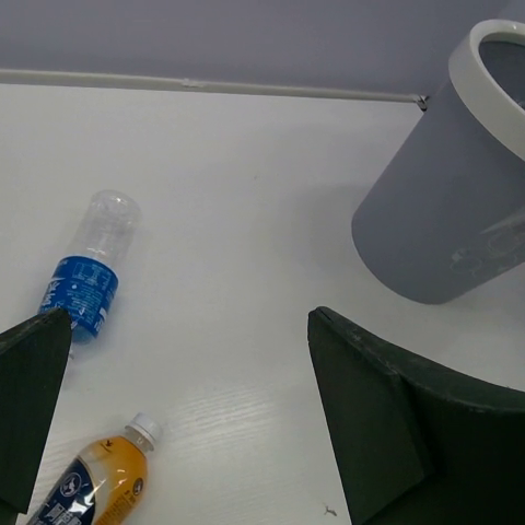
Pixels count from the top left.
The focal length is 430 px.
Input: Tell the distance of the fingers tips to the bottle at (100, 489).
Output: Close to 24.0 centimetres.
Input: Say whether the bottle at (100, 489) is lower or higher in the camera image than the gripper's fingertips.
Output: The bottle at (100, 489) is lower in the camera image.
